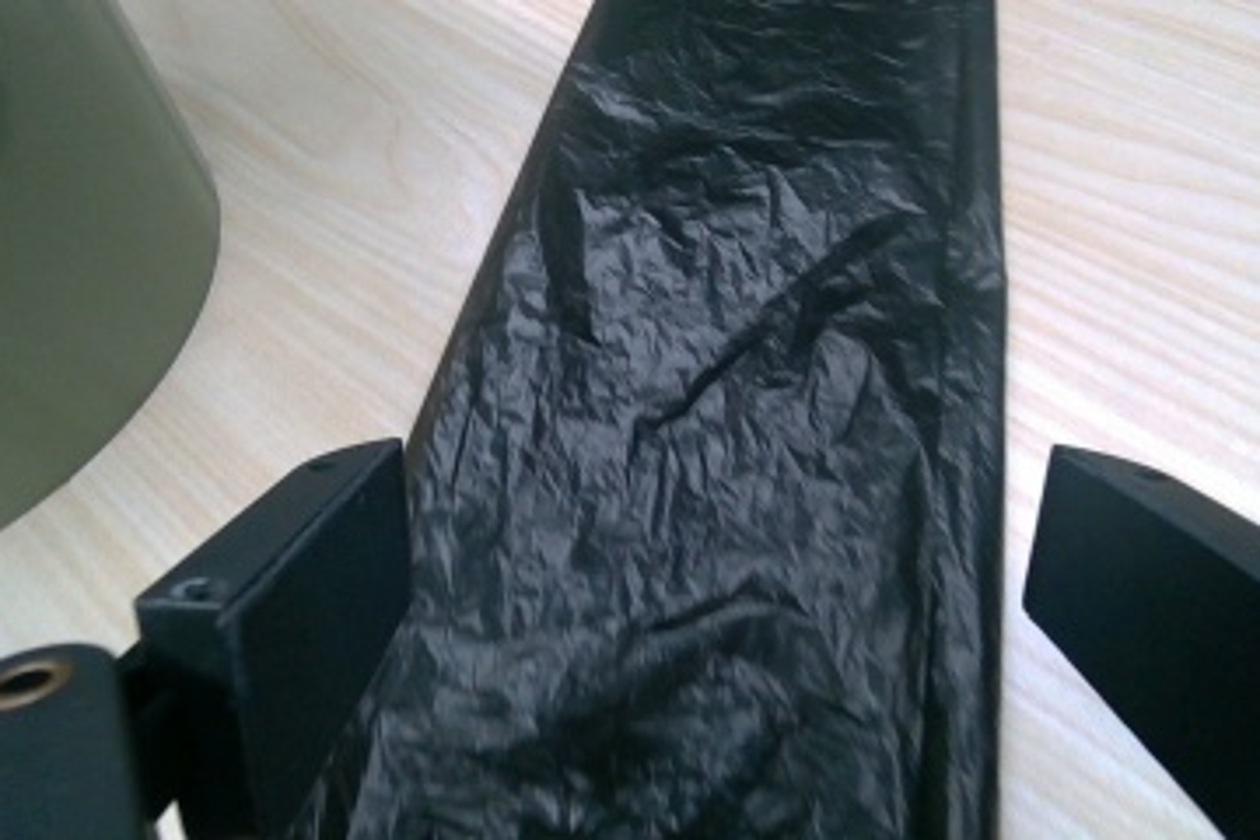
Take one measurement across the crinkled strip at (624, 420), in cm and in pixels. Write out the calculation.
Physical span ~ 12.2 cm
Edge pixels: (418, 420), (1002, 420)
Span in the image = 1002 - 418 = 584 px
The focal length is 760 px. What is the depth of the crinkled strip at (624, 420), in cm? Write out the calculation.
Distance from the camera = focal length * physical span / span in the image = 760 * 12.2 / 584 = 15.9 cm
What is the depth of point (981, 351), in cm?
16.6
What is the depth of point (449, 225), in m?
0.189
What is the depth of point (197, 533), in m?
0.152
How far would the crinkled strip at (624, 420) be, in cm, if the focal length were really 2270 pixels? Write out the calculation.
Distance from the camera = focal length * physical span / span in the image = 2270 * 12.2 / 584 = 47.4 cm
